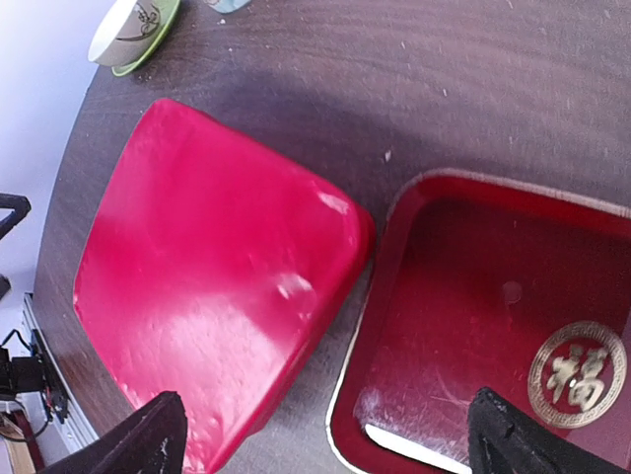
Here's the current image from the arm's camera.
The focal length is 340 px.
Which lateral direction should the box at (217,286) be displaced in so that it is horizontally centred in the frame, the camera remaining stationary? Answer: right
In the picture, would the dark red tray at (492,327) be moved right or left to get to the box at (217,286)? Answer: left
